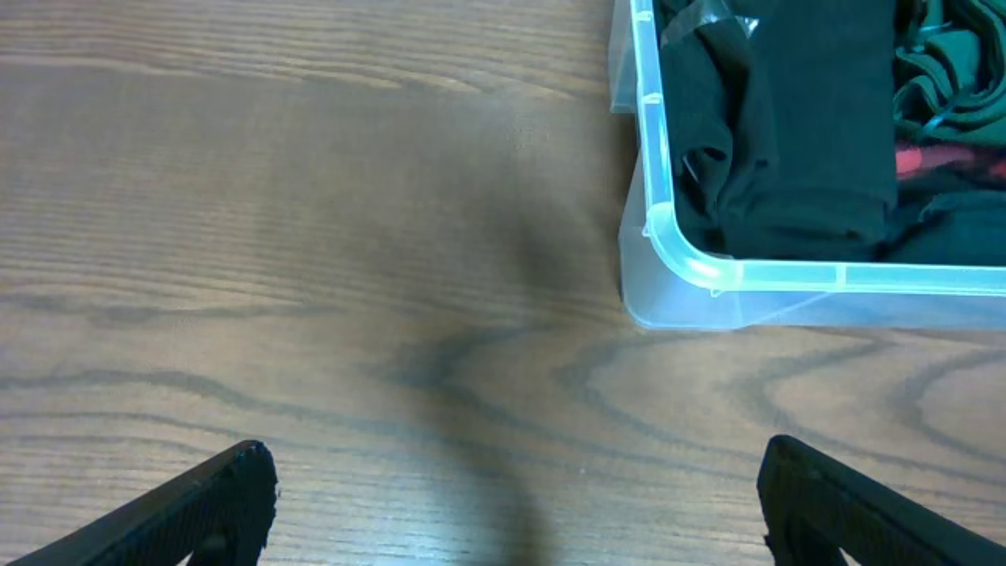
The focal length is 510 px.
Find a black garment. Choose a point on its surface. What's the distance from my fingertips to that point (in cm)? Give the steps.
Where the fingertips would meet: at (502, 464), depth ≈ 9.5 cm
Black garment: at (777, 96), depth ≈ 23.7 cm
Forward = object depth − fingertip depth = 23.7 − 9.5 = 14.2 cm
Right of the fingertips ≈ 12.7 cm
Down from the fingertips ≈ -12.1 cm
Distance = √(forward² + right² + down²) = √(14.2² + 12.7² + (-12.1)²) = 22.6 cm
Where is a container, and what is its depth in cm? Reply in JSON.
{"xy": [896, 291], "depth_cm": 20.8}
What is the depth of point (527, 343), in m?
0.325
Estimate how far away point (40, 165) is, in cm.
36.3
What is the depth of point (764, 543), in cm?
28.6
